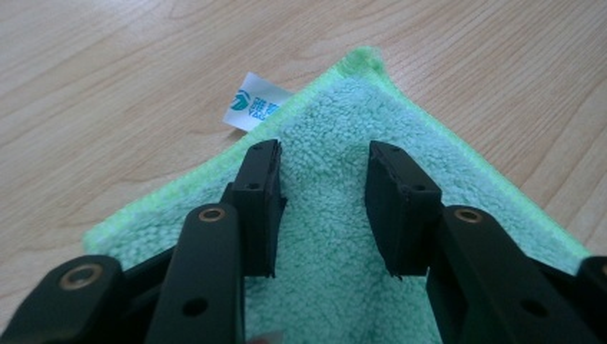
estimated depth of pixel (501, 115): 5 inches
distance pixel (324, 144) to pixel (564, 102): 5 inches
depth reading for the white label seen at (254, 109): 4 inches
